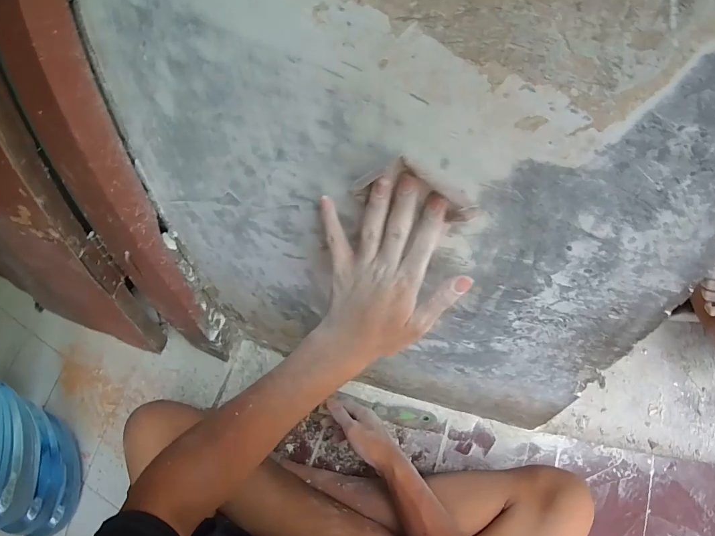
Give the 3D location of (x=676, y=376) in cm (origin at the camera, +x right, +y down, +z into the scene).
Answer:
(68.6, 22.4, 67.0)

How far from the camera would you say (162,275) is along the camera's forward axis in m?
0.511

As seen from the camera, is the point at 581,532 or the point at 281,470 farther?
the point at 281,470

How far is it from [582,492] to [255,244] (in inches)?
19.44

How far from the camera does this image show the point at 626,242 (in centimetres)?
25.4

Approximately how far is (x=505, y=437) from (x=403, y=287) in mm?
449

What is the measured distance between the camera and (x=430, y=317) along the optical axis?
0.345 meters

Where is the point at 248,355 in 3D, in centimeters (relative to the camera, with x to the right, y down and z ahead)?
(-20.5, 15.8, 73.4)

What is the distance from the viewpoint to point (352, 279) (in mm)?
360

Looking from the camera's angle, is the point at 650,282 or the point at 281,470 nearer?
the point at 650,282

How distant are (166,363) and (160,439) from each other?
33.1 cm

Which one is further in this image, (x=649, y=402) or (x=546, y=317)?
(x=649, y=402)

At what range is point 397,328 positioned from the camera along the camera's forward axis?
1.145 feet

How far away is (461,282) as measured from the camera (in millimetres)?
331

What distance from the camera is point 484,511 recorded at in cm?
40.7

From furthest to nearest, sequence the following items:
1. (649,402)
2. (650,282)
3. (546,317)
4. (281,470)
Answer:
(649,402)
(281,470)
(546,317)
(650,282)

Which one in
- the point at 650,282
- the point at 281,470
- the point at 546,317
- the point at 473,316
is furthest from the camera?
the point at 281,470

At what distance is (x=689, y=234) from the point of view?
21.9 cm

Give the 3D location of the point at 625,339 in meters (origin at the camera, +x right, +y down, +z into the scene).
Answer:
(0.258, 0.065, 0.332)

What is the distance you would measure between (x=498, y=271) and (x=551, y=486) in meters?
0.298

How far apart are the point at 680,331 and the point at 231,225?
0.951 meters

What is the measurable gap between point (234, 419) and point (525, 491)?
0.355 metres

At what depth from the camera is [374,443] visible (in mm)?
480
